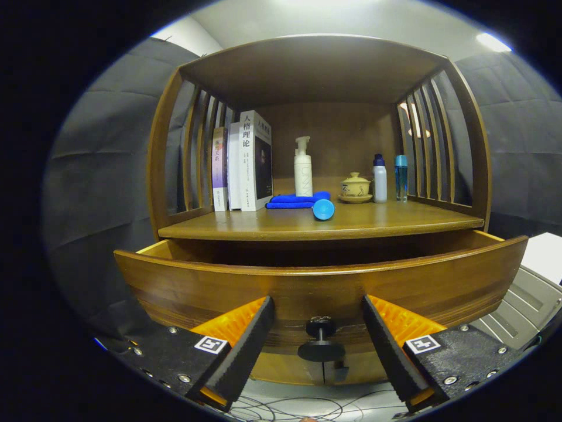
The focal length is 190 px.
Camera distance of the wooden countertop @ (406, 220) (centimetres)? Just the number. 23.7
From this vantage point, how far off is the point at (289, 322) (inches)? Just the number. 5.7
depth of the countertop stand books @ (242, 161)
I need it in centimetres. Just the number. 41.6
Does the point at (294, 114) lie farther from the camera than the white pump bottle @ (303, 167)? yes
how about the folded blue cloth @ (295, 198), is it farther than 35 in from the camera no
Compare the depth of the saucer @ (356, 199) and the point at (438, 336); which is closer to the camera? point at (438, 336)
